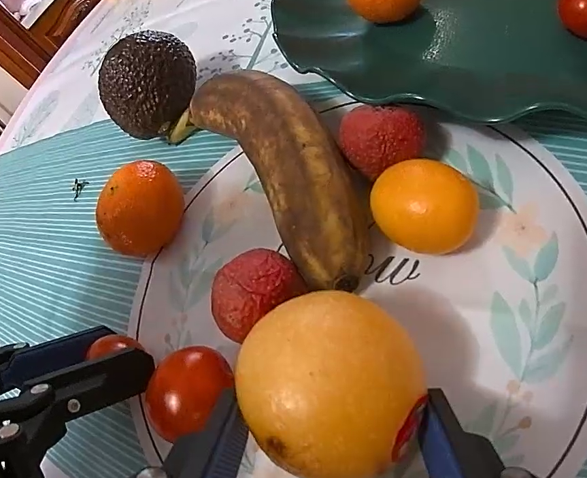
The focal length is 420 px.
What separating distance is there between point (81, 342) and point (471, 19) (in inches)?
9.71

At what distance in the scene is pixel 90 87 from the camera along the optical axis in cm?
36.1

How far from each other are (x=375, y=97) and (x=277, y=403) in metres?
0.117

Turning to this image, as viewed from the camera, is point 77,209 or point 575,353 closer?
point 575,353

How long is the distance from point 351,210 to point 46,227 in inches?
9.71

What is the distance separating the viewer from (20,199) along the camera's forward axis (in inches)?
12.79

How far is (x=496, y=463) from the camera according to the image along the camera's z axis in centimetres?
7.3

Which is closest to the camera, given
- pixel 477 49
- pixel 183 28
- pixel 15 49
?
pixel 477 49

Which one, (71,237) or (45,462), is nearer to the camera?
(45,462)

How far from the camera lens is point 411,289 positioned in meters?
0.139

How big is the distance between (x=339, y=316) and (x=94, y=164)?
24.8 centimetres

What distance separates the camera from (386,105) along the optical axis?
0.489 feet

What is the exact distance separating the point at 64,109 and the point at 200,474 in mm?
412

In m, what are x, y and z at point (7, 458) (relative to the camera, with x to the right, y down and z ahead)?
(-0.080, 0.055, 0.081)

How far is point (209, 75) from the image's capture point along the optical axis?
26.2 cm

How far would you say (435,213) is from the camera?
122 millimetres

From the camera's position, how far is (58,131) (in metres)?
0.347

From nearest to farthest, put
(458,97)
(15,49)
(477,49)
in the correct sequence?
(458,97), (477,49), (15,49)

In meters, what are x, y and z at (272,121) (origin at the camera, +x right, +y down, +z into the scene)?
(-0.009, -0.046, 0.158)

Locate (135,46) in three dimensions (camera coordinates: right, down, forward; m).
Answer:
(-0.093, -0.113, 0.211)

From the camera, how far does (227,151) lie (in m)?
0.214

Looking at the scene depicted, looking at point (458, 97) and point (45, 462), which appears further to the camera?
point (45, 462)

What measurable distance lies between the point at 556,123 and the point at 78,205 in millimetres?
284
